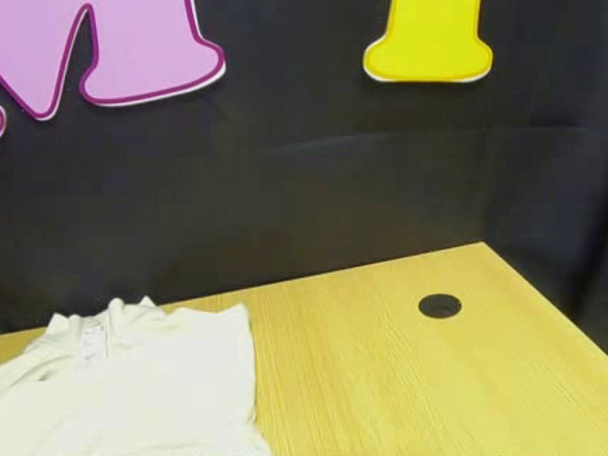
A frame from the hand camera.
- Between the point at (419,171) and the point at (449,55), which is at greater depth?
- the point at (419,171)
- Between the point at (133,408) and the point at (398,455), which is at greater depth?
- the point at (133,408)
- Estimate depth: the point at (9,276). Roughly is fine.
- approx. 537 millimetres
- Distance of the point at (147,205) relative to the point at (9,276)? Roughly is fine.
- approx. 248 millimetres
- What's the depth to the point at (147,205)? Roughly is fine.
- approx. 531 millimetres
